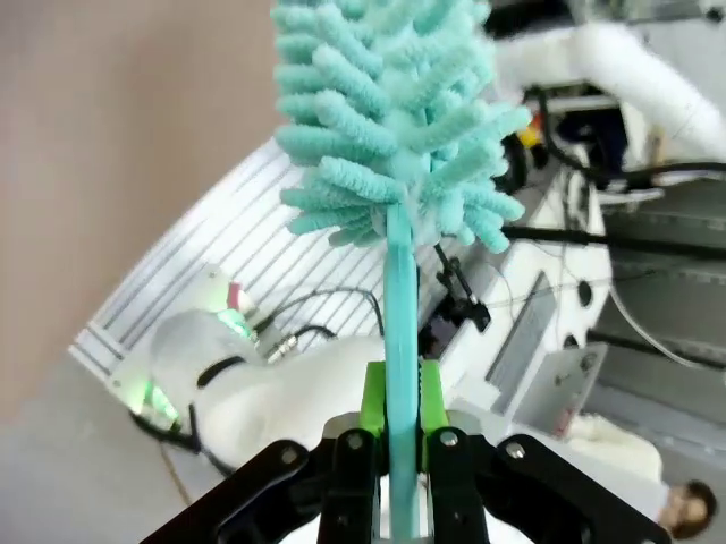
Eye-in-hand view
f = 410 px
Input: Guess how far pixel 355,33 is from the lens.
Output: 4.2 inches
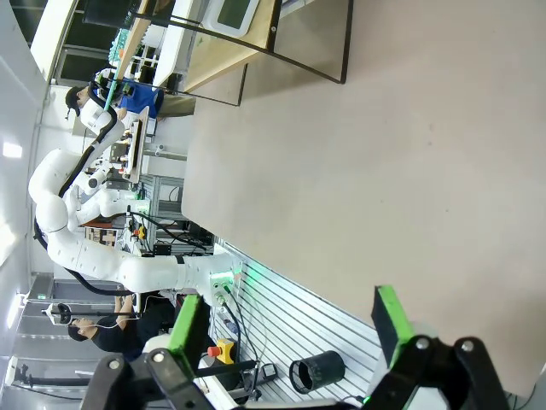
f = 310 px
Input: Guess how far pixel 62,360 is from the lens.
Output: 120.7 inches
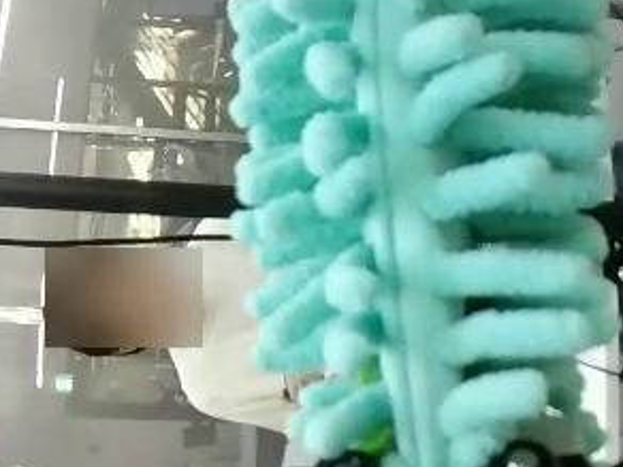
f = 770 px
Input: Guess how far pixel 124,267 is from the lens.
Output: 58.5 inches
